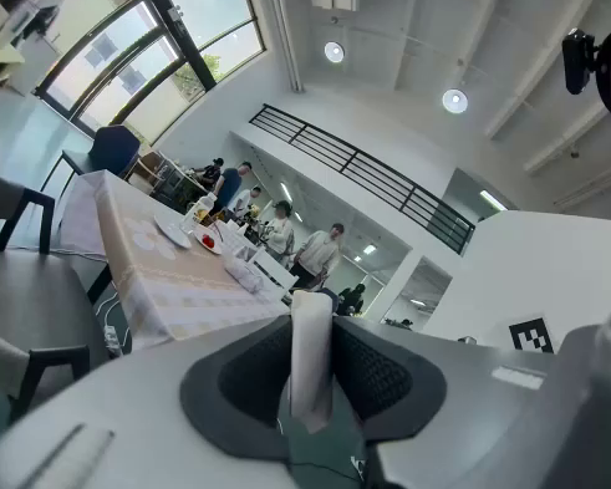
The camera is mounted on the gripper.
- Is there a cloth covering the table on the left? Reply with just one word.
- Yes
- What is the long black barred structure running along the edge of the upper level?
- It is a metal railing.
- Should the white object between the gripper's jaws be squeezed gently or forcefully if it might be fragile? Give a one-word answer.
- Gently
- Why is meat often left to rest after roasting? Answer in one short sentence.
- Resting helps the meat keep its juices when it is cut.
- Which is the more faraway one, pixel [274, 188] or pixel [357, 194]?
- Farther: pixel [274, 188]
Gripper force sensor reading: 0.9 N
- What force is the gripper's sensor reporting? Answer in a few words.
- 0.9 N
- 0.05 m: is the small white strip at [311, 373] farther than that from the camera? Return a boolean.
- true
